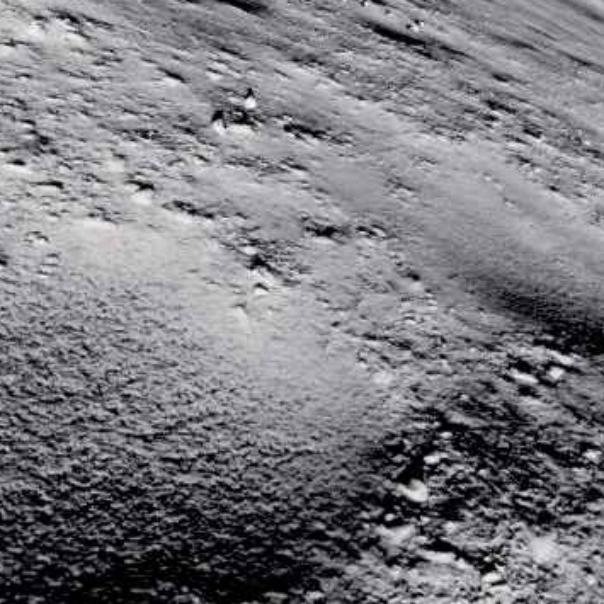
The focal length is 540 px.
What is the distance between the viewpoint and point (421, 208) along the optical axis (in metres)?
1.97

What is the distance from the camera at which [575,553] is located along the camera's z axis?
105 centimetres

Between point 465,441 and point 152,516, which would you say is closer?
point 152,516

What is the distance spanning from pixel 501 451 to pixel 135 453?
0.77 m

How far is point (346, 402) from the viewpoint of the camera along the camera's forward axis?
118 cm

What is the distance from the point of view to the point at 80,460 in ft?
3.08

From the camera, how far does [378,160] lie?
2159 millimetres

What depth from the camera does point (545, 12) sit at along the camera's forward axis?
9.94 m

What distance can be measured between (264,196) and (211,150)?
10.3 inches

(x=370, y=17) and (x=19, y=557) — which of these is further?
(x=370, y=17)

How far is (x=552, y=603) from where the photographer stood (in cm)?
97

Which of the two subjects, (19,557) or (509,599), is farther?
(509,599)

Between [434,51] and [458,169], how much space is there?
2.02m

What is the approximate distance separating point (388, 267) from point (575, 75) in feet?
17.4

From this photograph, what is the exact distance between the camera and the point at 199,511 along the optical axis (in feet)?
3.04

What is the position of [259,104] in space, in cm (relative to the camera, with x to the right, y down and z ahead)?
(-16, -77, 216)

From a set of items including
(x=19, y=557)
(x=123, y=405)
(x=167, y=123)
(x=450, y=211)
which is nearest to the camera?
(x=19, y=557)

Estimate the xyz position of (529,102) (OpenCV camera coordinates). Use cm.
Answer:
(166, -144, 384)

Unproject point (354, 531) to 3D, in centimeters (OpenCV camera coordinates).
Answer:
(10, 41, 97)

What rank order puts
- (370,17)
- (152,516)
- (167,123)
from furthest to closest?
(370,17), (167,123), (152,516)

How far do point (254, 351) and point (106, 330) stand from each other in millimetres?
306

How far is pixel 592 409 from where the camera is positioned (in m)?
1.39

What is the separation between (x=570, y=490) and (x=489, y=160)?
1862 millimetres
